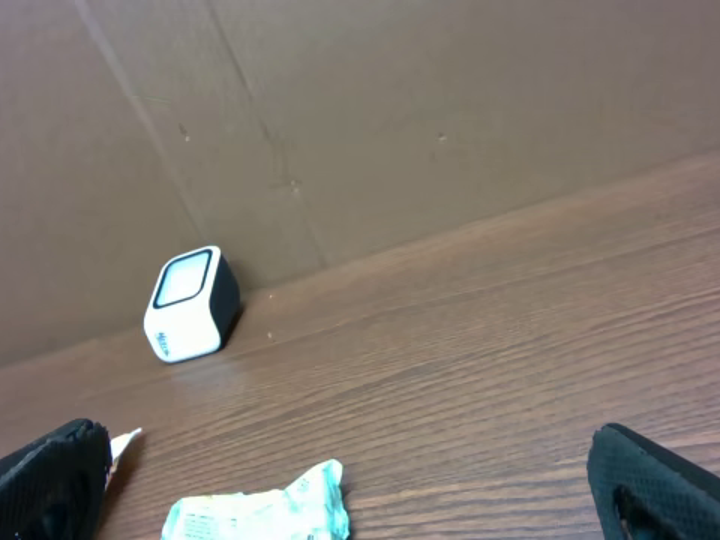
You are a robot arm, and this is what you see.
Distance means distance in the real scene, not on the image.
Operator: The point at (413, 174) from the point at (657, 293), distance? Reply in plain English.
Robot: It comes to 30.7 cm.
Operator: What's the length of the vector from the point at (149, 174) to the point at (512, 33)? Reply in plain English.
Robot: It's about 47.1 cm.
Operator: Distance from camera to the point at (315, 231): does it exceed 40 cm?
Robot: Yes
Operator: Quick one: depth of the point at (149, 174)? Reply in plain English.
Robot: I'd say 63.4 cm.
Operator: Is the point at (423, 228) less than 100 cm from the camera?
Robot: Yes
Operator: In the actual world, the point at (423, 228) is how far from the point at (315, 231)? Reply in plain English.
Robot: Close to 14.2 cm.
